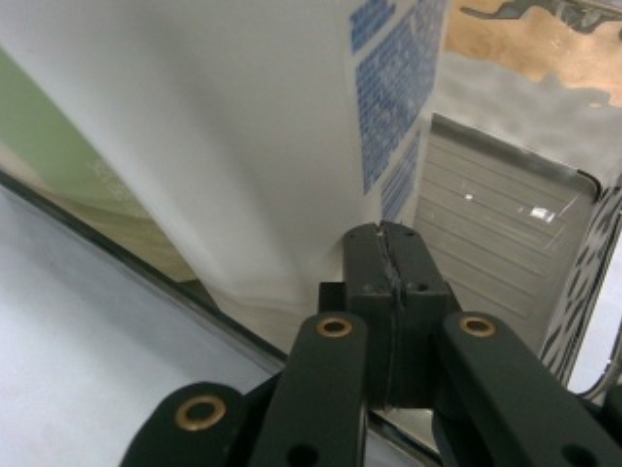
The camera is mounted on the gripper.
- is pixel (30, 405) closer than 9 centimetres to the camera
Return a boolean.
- false
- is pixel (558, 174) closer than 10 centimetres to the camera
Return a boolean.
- false
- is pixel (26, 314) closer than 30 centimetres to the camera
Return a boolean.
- true
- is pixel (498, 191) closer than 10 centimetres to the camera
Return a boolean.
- false
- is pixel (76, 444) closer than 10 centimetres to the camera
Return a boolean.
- false
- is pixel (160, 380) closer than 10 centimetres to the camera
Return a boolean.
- false
